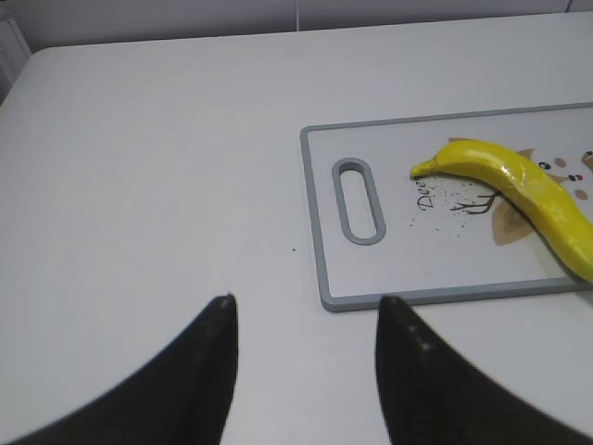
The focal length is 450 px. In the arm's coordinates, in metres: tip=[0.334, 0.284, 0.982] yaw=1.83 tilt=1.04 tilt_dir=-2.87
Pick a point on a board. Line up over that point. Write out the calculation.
Board: at (371, 300)
Where the gripper would land: below the image
Offset right in the image ≈ 0.051 m
Offset up in the image ≈ 0.125 m
Image right, in the arm's axes = (cos(yaw), sin(yaw)) = (cos(1.83), sin(1.83)) = (-0.256, 0.967)
Image up, in the arm's axes = (-sin(yaw), cos(yaw)) = (-0.967, -0.256)
Move = offset right × image right + offset up × image up = 0.051 × (-0.256, 0.967) + 0.125 × (-0.967, -0.256) = (-0.134, 0.017) m
Goal = tip + move = (0.334, 0.284) + (-0.134, 0.017) = (0.200, 0.301) m
Distance to move = √((-0.134)² + 0.017²) = 0.135 m
Lined up before moving (within 0.02 m)? 0.135 ≥ 0.02, so no
